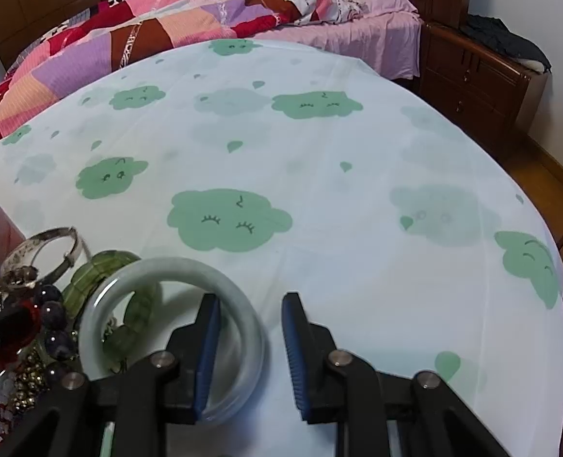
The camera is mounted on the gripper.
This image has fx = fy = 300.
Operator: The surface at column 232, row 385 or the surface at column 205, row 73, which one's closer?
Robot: The surface at column 232, row 385.
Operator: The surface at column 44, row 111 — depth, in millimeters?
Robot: About 283 mm.
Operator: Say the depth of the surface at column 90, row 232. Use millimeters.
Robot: It's roughly 160 mm from the lens.
